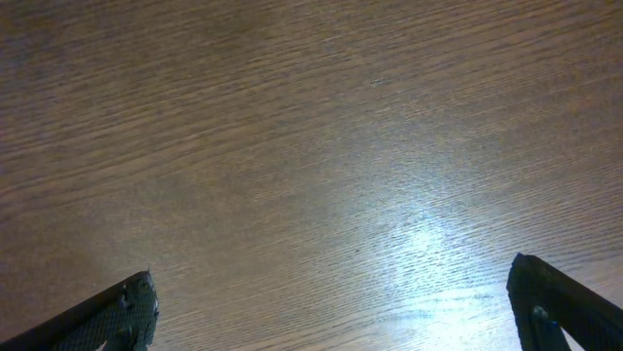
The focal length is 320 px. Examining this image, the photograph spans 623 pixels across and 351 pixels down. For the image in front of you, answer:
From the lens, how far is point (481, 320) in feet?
0.82

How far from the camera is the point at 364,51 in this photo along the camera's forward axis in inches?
7.12

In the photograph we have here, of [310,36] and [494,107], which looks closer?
[310,36]

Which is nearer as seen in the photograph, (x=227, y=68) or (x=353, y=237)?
(x=227, y=68)

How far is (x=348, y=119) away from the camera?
192 millimetres

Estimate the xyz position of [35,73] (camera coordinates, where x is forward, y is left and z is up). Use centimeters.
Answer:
(16.5, 14.4, 5.3)

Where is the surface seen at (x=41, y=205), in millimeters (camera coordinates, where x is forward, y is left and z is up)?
(185, 158, -18)

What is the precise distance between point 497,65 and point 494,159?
6.0cm

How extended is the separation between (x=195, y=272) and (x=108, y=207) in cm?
6.7

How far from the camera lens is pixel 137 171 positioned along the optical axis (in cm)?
18.6

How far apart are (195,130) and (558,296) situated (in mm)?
174

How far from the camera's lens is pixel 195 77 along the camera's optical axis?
17.5 centimetres

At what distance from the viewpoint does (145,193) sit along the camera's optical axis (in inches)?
7.50

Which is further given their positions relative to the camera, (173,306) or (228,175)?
(173,306)

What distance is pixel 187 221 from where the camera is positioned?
0.652ft

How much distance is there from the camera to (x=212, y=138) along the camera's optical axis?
0.19m

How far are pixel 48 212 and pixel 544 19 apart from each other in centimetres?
31.9

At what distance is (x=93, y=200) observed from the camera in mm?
188

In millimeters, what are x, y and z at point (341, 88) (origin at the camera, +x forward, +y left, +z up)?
(186, -19, 50)

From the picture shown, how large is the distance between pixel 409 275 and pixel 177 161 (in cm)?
17.7

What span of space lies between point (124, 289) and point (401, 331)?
0.23 m
